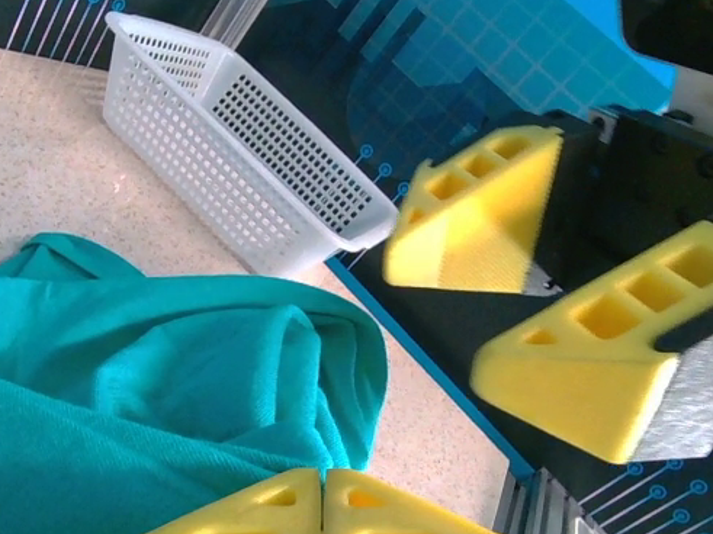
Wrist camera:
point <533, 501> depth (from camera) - 0.660 m
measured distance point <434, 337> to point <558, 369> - 0.650 m
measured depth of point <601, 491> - 0.706 m
